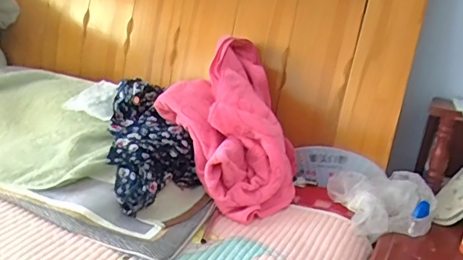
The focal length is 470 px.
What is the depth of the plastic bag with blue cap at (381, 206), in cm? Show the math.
Endpoints: (331, 199), (436, 200)
Physical span: about 16.6 cm
Span in the image = sqrt((436 - 331)^2 + (200 - 199)^2) = 105 px
Distance = focal length * physical span / span in the image = 470 * 16.6 / 105 = 74.3 cm
